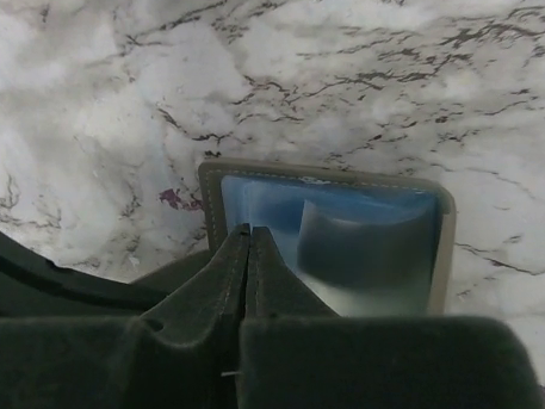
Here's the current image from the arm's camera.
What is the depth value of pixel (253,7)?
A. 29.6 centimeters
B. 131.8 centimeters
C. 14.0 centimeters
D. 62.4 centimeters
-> C
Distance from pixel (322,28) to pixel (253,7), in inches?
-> 0.9 inches
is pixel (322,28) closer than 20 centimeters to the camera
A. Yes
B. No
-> A
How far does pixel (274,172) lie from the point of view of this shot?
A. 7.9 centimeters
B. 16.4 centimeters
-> B
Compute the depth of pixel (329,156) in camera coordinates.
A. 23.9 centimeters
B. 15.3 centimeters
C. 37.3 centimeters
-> B
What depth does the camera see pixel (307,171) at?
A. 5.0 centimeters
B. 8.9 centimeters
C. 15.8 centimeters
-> C
